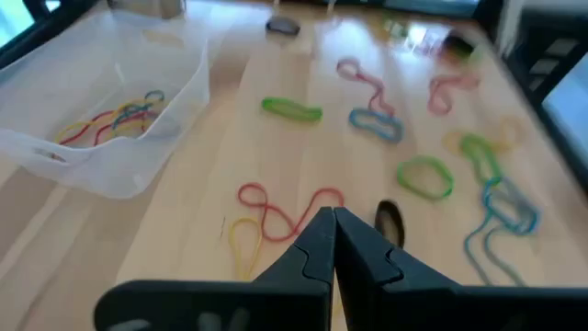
Looking at pixel (486, 40) and pixel (351, 62), what sits nearer the lens is pixel (351, 62).
The distance from the camera to pixel (510, 110) comes out to 42 cm.
The depth of pixel (512, 154) is 37 cm.
In the depth comparison of pixel (224, 288) and pixel (288, 106), the closer one is pixel (224, 288).
Measured in 3D, the distance from pixel (351, 62) to pixel (167, 154) is 31 cm.
The estimated distance from pixel (486, 40) to pixel (224, 288) is 68 cm.
As far as I can tell, pixel (167, 154) is 32 cm from the camera.
